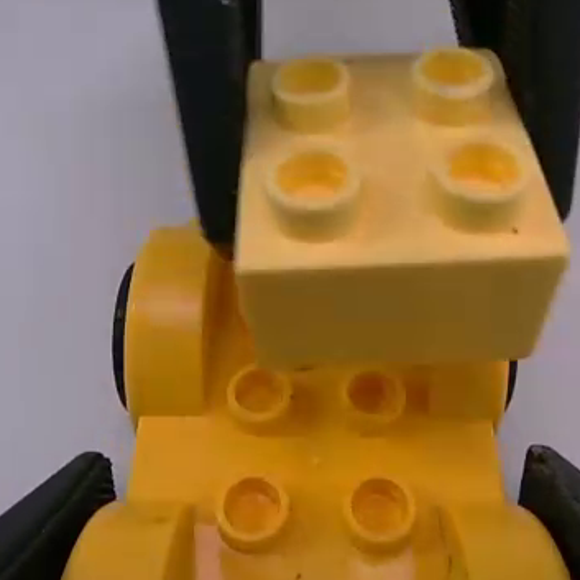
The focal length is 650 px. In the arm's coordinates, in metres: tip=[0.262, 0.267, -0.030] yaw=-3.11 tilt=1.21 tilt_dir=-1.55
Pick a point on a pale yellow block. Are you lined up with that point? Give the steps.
Pale yellow block: pixel (396, 201)
Going straight down, the gripper lands at: (313, 487)
Gap right in the picture ≈ 0.007 m
Gap up in the picture ≈ 0.009 m
Picture right, in the arm's axes = (cos(yaw), sin(yaw)) = (cos(-3.11), sin(-3.11)) = (-1.000, -0.032)
Picture up, in the arm's axes = (-sin(yaw), cos(yaw)) = (0.032, -1.000)
Move = gap right * picture right + gap up * picture up = 0.007 * (-1.000, -0.032) + 0.009 * (0.032, -1.000) = (-0.007, -0.009) m
Goal = tip + move = (0.262, 0.267) + (-0.007, -0.009) = (0.255, 0.258) m
Length of the move = sqrt((-0.007)^2 + (-0.009)^2) = 0.011 m
Lined up (within 0.02 m)? 0.011 < 0.02, so yes
